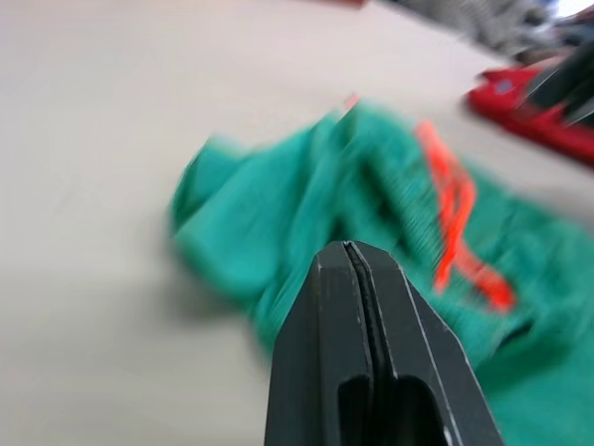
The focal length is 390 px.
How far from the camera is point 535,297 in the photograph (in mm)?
201

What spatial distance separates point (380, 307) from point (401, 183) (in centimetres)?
15.0

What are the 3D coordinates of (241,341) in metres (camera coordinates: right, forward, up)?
(-0.024, 0.167, -0.050)

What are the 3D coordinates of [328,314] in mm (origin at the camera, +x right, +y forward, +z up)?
(5, 65, -15)

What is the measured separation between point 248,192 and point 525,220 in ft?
0.62

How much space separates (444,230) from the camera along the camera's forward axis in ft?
0.68

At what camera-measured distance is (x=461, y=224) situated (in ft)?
0.72

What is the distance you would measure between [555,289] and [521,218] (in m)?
0.06

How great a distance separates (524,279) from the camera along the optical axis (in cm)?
20.9

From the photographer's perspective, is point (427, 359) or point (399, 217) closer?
point (427, 359)

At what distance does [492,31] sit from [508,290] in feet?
3.07

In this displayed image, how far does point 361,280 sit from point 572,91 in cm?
26.6

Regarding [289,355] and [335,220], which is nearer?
[289,355]

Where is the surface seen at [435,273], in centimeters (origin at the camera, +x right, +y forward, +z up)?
(6.7, 18.7, -2.4)

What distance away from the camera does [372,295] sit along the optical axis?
0.07 m

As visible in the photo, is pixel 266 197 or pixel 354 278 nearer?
pixel 354 278

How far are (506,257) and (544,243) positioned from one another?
0.04 metres

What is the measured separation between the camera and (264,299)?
156mm

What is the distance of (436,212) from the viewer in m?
0.21

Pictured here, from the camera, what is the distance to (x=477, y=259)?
0.21 metres

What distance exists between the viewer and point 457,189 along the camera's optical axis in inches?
9.23
